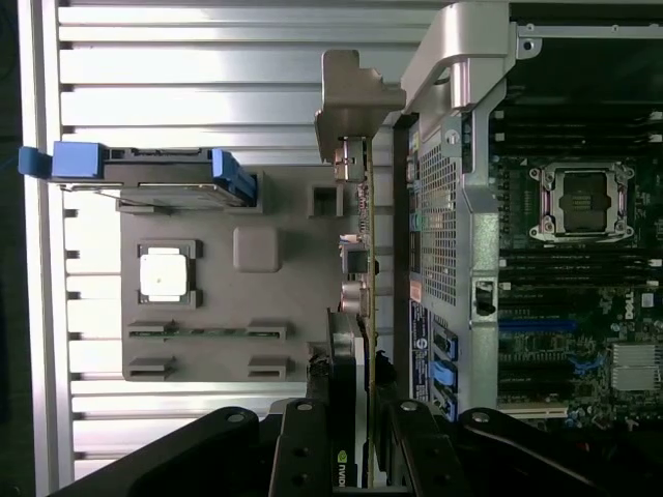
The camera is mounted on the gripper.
Prompt: Which one's nearer, the point at (437, 36) or the point at (277, 111)?
Response: the point at (437, 36)

Prompt: Which one's further back, the point at (173, 98) or the point at (489, 348)?
Response: the point at (173, 98)

Prompt: How far is the point at (172, 293) from me, looking through this camera?
Response: 36.9 centimeters

Prompt: I'd like the distance from the camera to the point at (555, 381).
Response: 38.9 centimeters

Prompt: How far into the scene is the point at (398, 197), counting from the camera?
Response: 37.9 centimeters

Prompt: How far would I have to move to get from the point at (437, 36) to the point at (489, 348) in a straight line?
Response: 18.4 centimeters

